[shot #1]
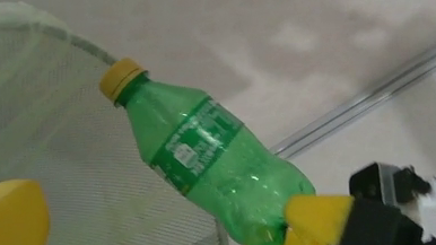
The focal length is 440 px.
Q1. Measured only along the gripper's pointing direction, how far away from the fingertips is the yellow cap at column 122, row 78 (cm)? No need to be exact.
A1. ~18 centimeters.

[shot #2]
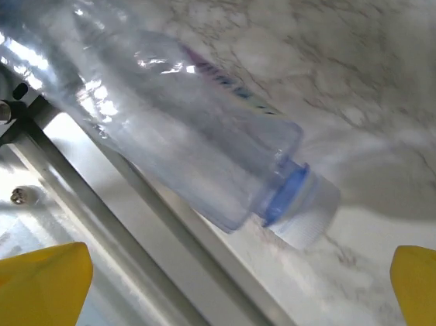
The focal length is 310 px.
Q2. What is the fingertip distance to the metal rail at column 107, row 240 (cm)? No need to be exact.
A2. ~12 centimeters.

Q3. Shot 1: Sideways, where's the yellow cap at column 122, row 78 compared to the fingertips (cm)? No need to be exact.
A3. Left 10 centimeters.

